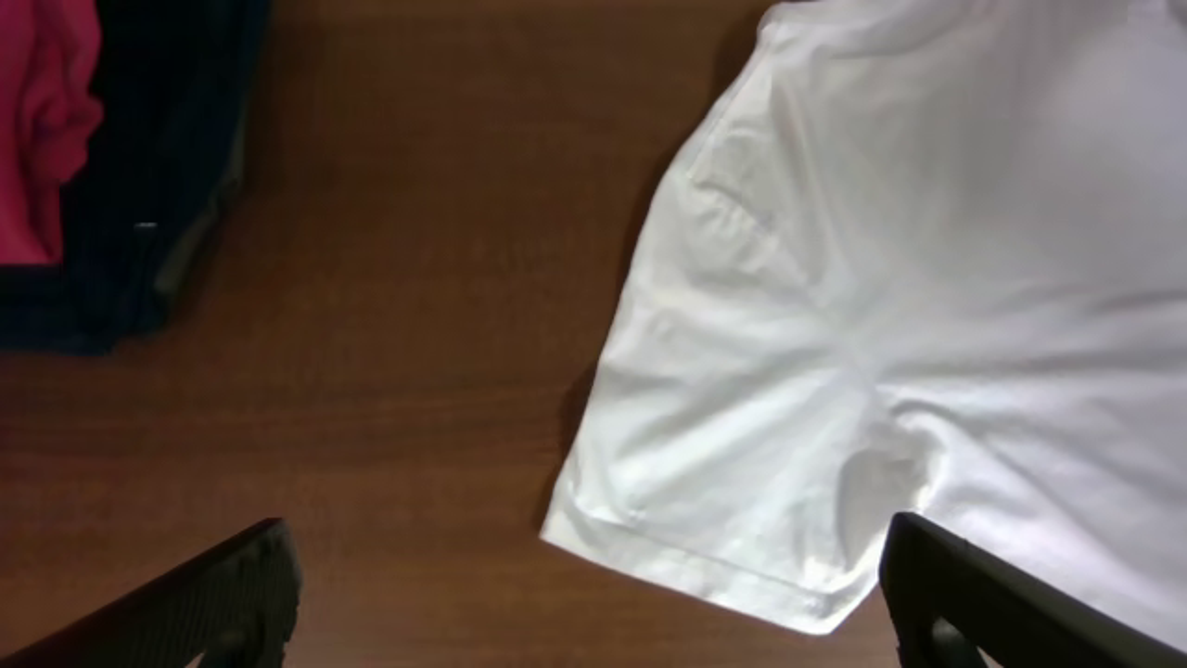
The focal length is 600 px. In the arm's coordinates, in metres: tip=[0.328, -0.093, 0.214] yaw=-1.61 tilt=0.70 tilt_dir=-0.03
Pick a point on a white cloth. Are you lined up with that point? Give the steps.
White cloth: at (896, 346)
Spot straight below the gripper: (598, 506)
Offset right in the image ≈ 0.163 m
Offset up in the image ≈ 0.086 m
Image right, in the arm's axes = (cos(yaw), sin(yaw)) = (cos(-1.61), sin(-1.61)) = (-0.039, -0.999)
Image up, in the arm's axes = (-sin(yaw), cos(yaw)) = (0.999, -0.039)
Move = offset right · image right + offset up · image up = 0.163 · (-0.039, -0.999) + 0.086 · (0.999, -0.039) = (0.080, -0.166) m
Target = tip + move = (0.328, -0.093) + (0.080, -0.166) = (0.408, -0.259) m
Length of the move = √(0.080² + (-0.166)²) = 0.184 m
Lined up (within 0.02 m)? 0.184 ≥ 0.02, so no
